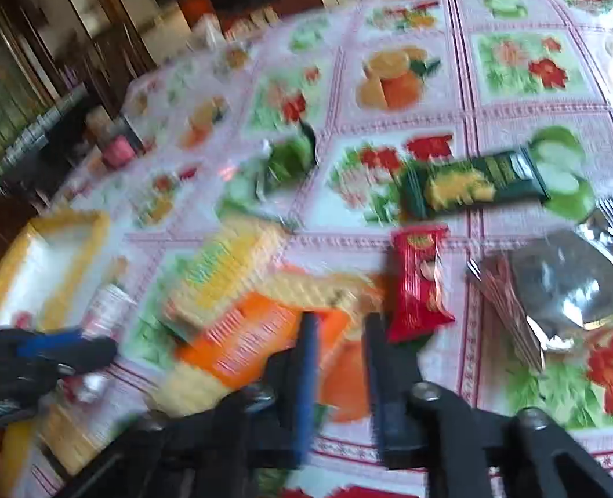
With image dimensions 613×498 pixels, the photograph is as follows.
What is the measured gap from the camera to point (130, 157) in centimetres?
44.7

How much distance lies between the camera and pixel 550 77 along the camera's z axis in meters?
0.216

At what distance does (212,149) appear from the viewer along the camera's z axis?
1.203 ft

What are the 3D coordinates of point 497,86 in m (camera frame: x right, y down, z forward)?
(0.153, -0.131, 0.237)

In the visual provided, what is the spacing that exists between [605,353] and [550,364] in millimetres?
30

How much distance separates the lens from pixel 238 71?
42.3cm

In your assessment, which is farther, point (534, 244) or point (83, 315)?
point (83, 315)

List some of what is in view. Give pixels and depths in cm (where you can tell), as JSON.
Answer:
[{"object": "silver foil bag", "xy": [568, 289], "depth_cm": 12.5}, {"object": "orange cracker pack", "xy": [248, 342]}, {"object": "red packet", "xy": [418, 284], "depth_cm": 16.8}, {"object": "tray", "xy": [70, 254]}]

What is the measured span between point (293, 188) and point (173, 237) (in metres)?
0.113

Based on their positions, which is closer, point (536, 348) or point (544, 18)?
point (536, 348)

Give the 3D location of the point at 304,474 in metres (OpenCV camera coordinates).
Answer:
(-0.003, 0.106, 0.143)

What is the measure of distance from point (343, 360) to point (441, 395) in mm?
102

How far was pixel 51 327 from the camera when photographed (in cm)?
23.5

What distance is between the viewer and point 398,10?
350 millimetres

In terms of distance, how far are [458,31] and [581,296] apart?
0.290 m

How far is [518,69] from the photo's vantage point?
0.764 ft

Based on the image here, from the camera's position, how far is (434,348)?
0.160 m

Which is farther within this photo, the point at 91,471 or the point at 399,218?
the point at 399,218
